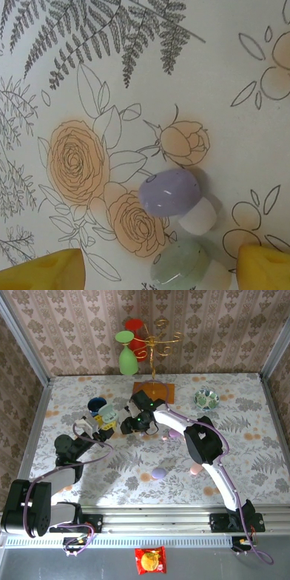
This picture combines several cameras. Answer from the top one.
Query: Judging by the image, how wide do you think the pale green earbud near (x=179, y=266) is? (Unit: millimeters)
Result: Something like 16 millimeters.
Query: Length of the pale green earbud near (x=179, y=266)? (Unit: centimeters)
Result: I'd guess 2.6 centimeters.
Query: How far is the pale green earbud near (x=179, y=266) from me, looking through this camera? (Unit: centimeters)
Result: The depth is 9.5 centimeters.
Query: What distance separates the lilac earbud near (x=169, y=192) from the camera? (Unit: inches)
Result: Roughly 3.6 inches from the viewpoint.
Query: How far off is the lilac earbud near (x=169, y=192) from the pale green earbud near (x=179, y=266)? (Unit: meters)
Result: Estimated: 0.025 meters.
